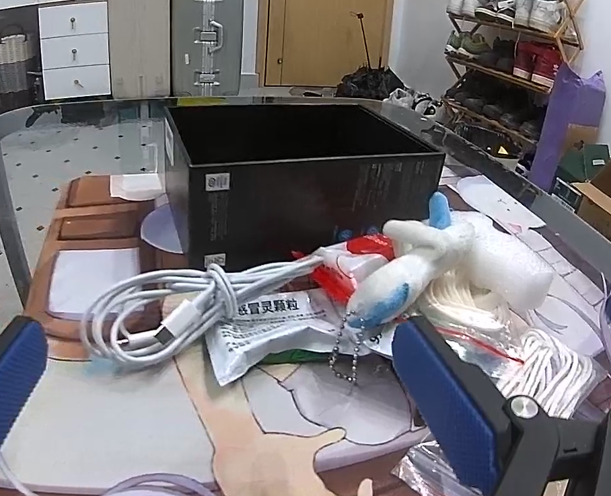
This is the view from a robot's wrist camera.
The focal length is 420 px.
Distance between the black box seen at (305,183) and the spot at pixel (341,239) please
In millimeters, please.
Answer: 54 millimeters or so.
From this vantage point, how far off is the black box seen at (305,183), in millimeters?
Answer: I'd say 234 millimeters.
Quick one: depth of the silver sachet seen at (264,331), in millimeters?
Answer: Roughly 198 millimeters.
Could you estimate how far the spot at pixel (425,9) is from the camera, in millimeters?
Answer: Around 2221 millimeters.
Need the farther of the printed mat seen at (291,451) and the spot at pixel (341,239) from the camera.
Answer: The spot at pixel (341,239) is more distant.
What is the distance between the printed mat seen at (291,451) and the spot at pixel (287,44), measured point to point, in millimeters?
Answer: About 2585 millimeters, straight-line.
